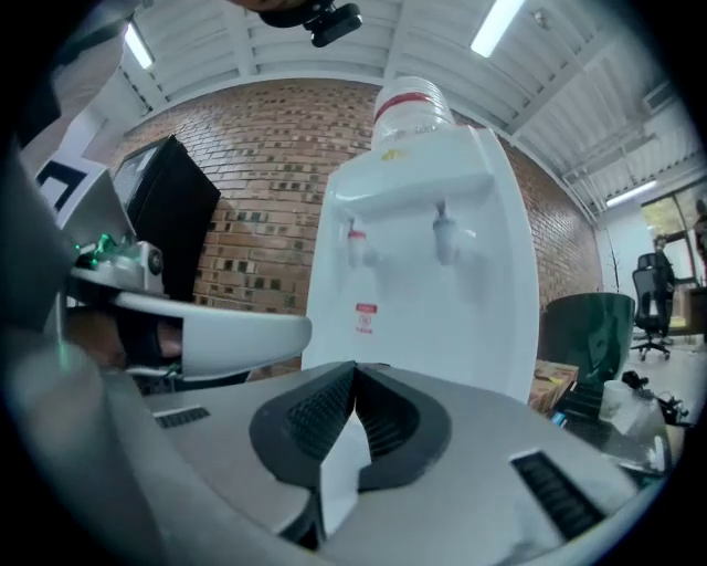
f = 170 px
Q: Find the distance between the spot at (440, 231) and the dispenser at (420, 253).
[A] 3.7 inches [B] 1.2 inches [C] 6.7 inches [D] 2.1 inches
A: [D] 2.1 inches
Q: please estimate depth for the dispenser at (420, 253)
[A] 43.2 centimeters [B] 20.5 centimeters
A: [B] 20.5 centimeters
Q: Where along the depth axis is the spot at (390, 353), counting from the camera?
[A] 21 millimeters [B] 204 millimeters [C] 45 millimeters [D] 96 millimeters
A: [B] 204 millimeters
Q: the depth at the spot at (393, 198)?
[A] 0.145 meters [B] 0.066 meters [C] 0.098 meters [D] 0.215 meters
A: [D] 0.215 meters
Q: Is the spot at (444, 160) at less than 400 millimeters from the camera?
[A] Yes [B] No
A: [A] Yes
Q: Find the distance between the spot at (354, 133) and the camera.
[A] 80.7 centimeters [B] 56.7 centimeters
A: [A] 80.7 centimeters
